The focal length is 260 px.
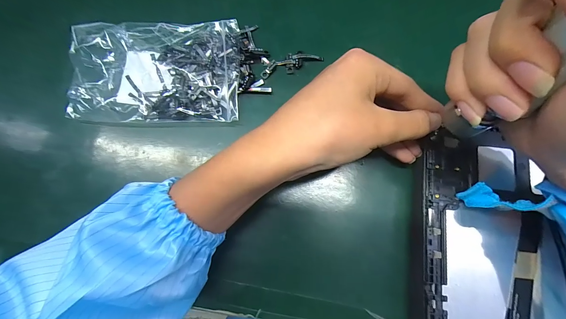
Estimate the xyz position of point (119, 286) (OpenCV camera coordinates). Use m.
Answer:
(-0.079, 0.061, 0.126)

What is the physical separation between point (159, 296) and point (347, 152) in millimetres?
133

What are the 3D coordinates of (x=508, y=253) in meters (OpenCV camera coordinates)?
(0.156, 0.065, 0.181)

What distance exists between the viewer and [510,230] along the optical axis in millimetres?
183

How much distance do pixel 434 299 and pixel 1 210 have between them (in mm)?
441

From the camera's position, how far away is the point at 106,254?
0.423 feet

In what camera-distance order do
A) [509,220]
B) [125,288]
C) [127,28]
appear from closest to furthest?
[125,288], [509,220], [127,28]

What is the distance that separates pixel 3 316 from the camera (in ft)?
0.44

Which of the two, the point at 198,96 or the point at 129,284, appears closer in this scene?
the point at 129,284

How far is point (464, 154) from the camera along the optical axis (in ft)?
0.64

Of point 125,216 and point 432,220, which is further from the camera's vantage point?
point 432,220

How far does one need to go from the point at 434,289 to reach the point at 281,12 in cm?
25.6

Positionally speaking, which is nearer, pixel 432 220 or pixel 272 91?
pixel 432 220

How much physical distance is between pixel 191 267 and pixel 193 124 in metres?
0.12

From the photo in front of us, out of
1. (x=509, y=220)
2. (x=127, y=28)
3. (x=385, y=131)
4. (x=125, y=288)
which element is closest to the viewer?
(x=125, y=288)

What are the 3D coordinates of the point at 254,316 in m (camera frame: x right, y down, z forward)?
(-0.022, 0.118, 0.197)

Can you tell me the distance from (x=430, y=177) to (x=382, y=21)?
154mm

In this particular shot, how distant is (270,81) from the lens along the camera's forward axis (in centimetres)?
23.1

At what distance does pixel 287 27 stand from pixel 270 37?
0.064 feet

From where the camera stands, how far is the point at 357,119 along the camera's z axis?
0.497 feet

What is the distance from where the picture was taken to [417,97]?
18.2 centimetres

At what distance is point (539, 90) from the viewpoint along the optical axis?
106mm

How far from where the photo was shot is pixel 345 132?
5.93 inches
